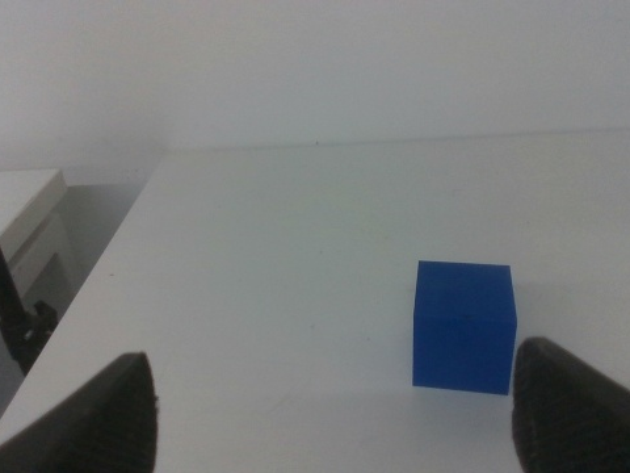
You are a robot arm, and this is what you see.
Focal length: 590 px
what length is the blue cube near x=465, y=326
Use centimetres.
7.1 cm

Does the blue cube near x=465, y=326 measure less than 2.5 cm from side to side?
no

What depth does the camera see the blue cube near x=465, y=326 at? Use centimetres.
30.2 cm

